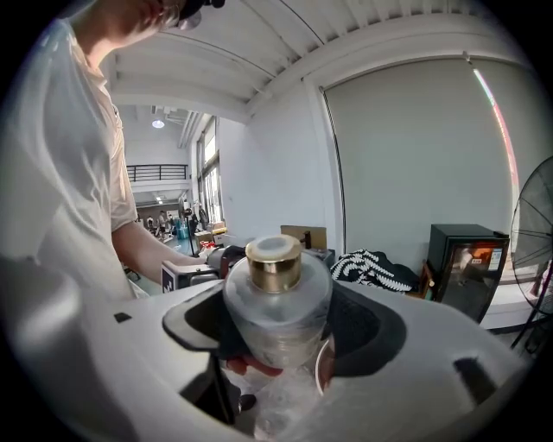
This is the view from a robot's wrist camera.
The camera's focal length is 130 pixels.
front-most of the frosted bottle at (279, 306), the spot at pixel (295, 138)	the frosted bottle at (279, 306)
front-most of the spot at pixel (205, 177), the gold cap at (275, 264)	the gold cap at (275, 264)
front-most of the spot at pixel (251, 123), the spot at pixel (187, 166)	the spot at pixel (251, 123)
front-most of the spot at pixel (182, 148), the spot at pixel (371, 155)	the spot at pixel (371, 155)
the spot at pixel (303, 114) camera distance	1.23 m
